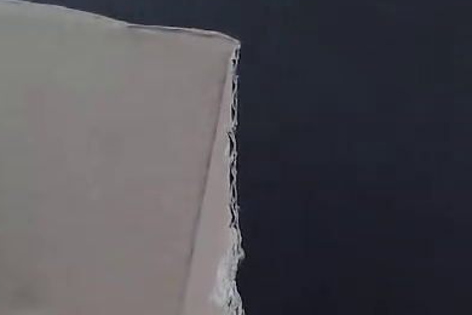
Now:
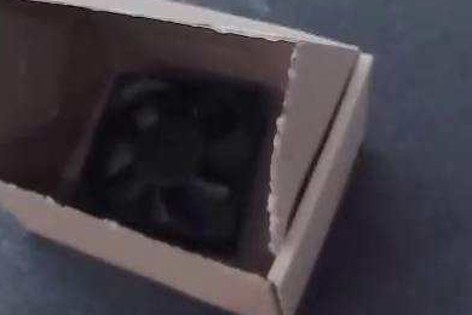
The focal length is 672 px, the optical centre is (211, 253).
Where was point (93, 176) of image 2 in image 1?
out of view
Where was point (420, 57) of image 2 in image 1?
[310, 297]
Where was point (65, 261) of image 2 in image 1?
out of view
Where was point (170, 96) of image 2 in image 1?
out of view
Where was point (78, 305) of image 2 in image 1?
out of view
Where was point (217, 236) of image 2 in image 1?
out of view
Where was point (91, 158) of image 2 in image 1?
out of view
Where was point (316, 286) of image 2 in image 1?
out of view
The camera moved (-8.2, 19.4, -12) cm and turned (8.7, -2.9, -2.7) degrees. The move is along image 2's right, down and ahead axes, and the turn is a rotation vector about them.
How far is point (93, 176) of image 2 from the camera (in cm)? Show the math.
Same point in image 1: out of view, so can't triangulate
Depth ≈ 38.5 cm
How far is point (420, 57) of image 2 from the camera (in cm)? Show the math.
Same point in image 1: (310, 297)
Lens distortion: too large to triangulate
Depth ≈ 40.3 cm
